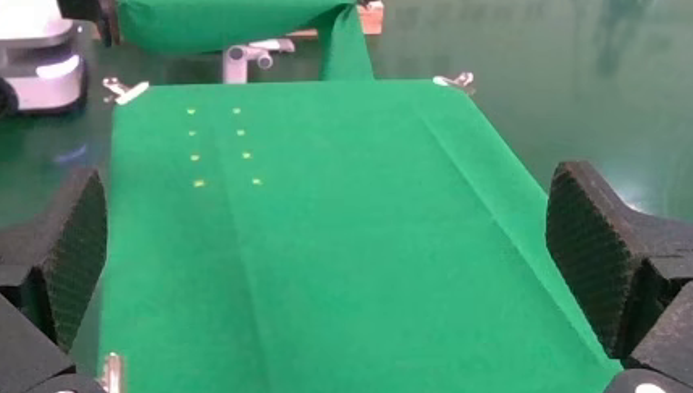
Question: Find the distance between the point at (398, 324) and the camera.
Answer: Looks like 73.1 centimetres.

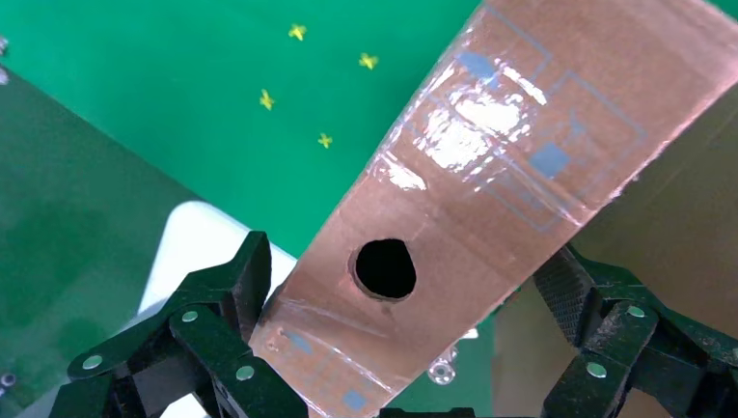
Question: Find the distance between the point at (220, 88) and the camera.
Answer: Looks like 38.2 centimetres.

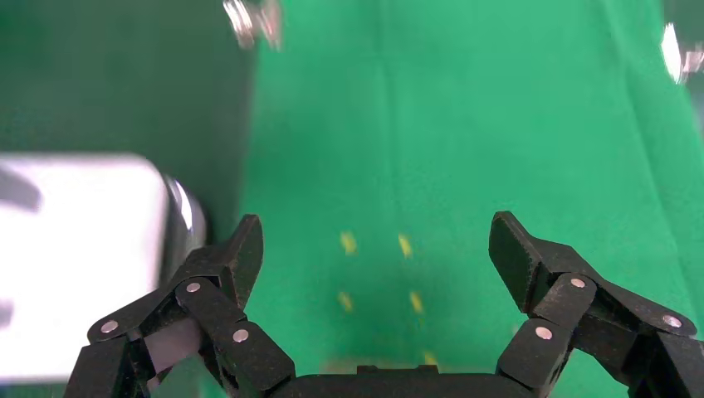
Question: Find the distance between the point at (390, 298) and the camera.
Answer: Looks like 39.9 centimetres.

